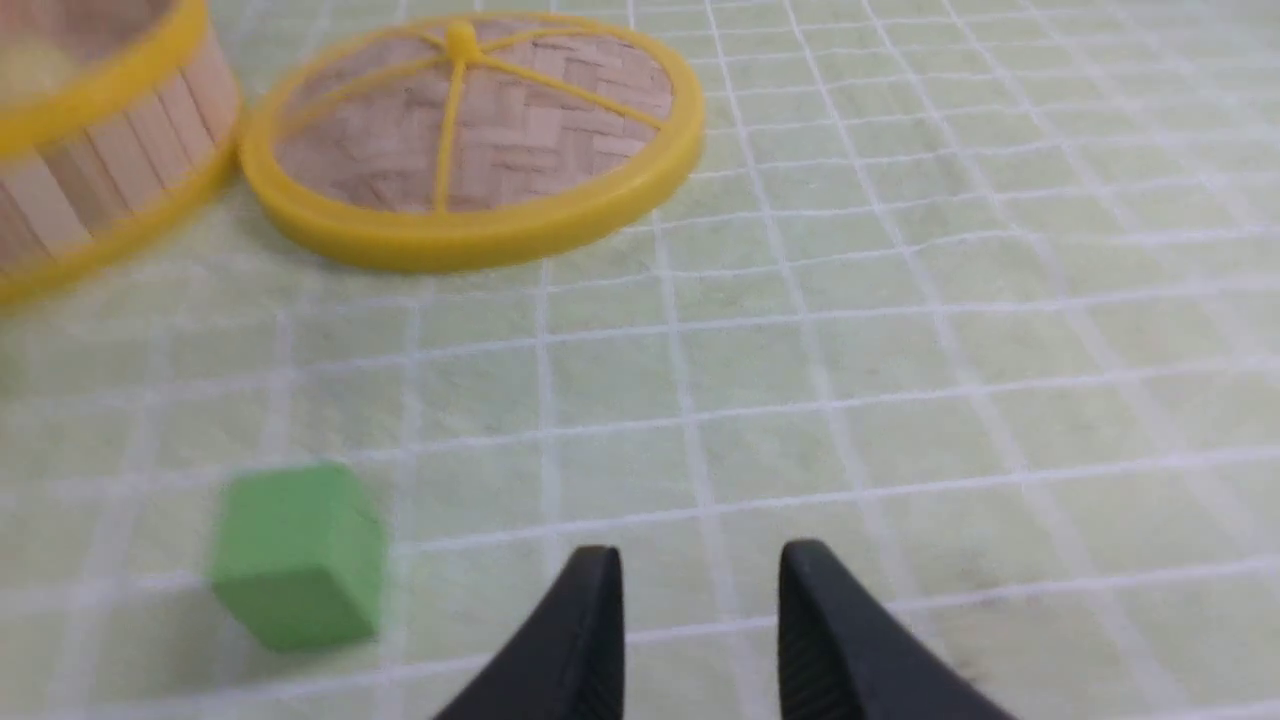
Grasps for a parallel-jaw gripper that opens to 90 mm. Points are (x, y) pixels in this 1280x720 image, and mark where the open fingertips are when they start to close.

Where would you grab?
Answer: [[192, 592], [442, 536]]

